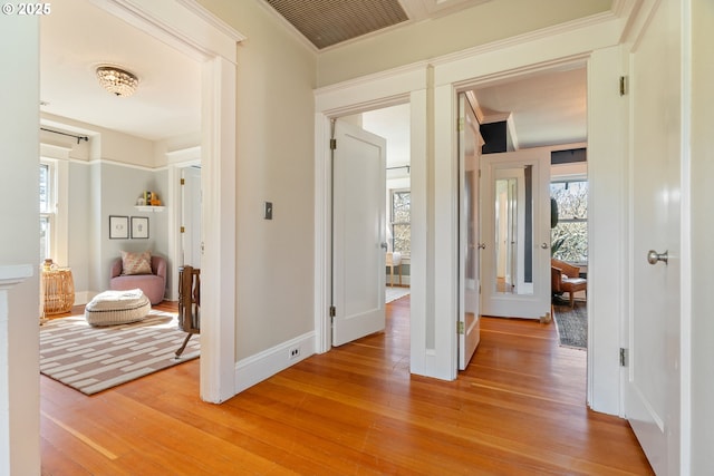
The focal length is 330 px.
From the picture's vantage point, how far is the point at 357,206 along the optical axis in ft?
10.4

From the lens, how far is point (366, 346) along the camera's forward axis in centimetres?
302

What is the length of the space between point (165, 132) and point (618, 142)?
18.2ft

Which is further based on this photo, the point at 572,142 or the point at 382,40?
the point at 572,142

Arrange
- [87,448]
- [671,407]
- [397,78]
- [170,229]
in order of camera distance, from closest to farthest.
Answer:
[671,407], [87,448], [397,78], [170,229]

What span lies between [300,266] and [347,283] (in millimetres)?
544

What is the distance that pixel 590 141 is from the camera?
189 centimetres

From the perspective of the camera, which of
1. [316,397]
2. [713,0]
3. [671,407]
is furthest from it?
[316,397]

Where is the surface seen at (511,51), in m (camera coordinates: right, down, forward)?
(1.00, -1.21, 2.11)

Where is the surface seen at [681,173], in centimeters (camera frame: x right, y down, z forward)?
(102, -20, 102)

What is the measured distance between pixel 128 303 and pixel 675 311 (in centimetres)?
455

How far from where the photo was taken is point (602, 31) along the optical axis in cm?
186

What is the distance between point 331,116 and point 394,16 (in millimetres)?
876

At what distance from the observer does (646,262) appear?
1471 millimetres

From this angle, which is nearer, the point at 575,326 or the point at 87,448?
the point at 87,448

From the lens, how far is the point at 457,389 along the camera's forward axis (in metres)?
2.14

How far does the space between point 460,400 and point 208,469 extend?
140cm

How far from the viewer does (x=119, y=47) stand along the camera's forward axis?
9.12 feet

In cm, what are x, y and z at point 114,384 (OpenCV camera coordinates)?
(-164, 99, 221)

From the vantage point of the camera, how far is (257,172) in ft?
7.34

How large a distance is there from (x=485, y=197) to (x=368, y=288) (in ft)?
6.62

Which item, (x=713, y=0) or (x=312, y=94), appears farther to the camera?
(x=312, y=94)

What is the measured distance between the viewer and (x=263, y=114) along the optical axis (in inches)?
90.4
